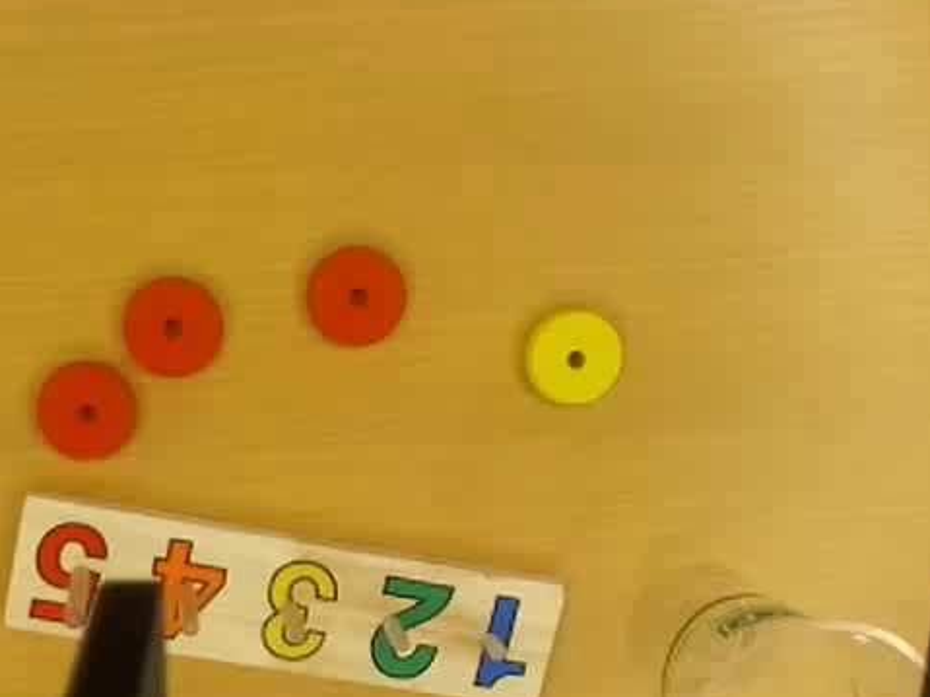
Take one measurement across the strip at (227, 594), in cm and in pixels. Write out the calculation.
Real span ≈ 21.5 cm
Edges: (13, 559), (551, 648)
Span in pixels = √((551 - 13)² + (648 - 559)²) = 545 px
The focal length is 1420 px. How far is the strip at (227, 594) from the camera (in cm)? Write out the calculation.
Depth = focal length × real span / span in pixels = 1420 × 21.5 / 545 = 56.0 cm
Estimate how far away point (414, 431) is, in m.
0.56
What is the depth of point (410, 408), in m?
0.55
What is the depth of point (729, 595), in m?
0.58
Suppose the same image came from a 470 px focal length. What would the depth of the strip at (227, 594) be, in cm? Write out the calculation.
Depth = focal length × real span / span in pixels = 470 × 21.5 / 545 = 18.5 cm
